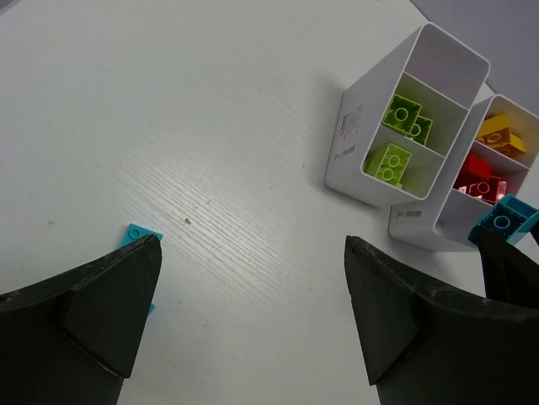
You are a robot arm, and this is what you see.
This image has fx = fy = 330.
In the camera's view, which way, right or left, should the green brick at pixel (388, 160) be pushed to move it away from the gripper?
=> right
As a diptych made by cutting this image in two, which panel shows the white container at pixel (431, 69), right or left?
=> right
